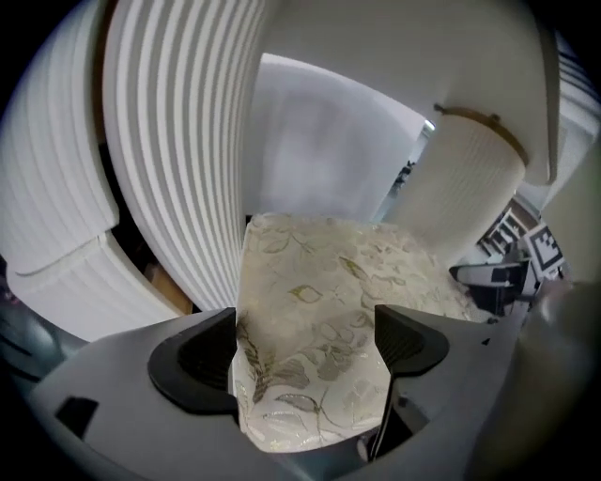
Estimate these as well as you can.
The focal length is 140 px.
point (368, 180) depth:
636 mm
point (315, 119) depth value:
429 mm
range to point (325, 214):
741 mm
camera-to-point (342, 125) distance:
452 mm
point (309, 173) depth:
575 mm
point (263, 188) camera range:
590 mm
